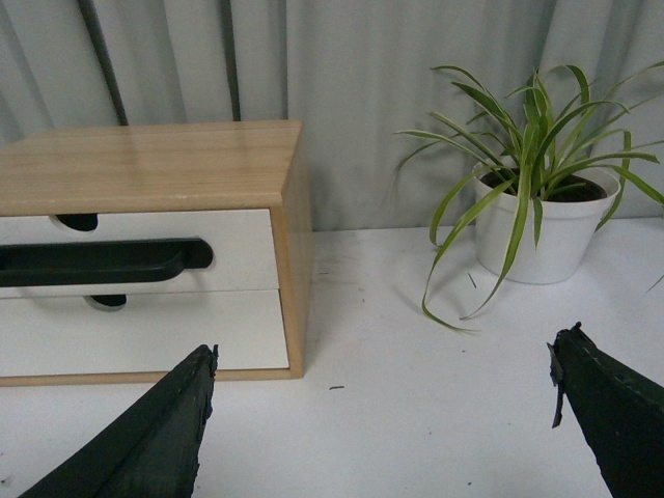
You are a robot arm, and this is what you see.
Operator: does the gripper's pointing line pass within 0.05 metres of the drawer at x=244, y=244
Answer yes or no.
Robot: no
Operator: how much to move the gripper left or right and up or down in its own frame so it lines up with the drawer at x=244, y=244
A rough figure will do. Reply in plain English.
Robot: Go 0.08 metres left and 0.10 metres down.
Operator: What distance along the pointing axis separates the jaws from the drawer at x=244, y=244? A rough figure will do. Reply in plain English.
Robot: About 0.23 metres along the axis.
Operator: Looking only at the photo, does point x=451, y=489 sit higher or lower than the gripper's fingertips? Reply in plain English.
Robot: In the photo, point x=451, y=489 appears lower than the gripper's fingertips.
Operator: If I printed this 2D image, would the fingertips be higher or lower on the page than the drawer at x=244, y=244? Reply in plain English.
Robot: The fingertips are lower in the 2D image.
